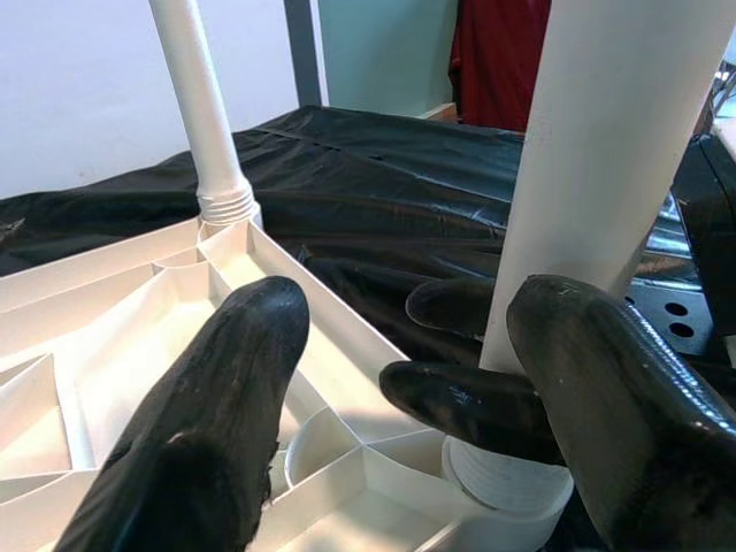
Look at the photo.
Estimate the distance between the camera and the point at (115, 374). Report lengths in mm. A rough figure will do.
Around 245 mm.
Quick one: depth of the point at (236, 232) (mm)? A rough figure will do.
Around 345 mm.
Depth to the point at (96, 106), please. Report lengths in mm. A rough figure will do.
Around 543 mm.
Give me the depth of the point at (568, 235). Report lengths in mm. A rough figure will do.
Around 110 mm.
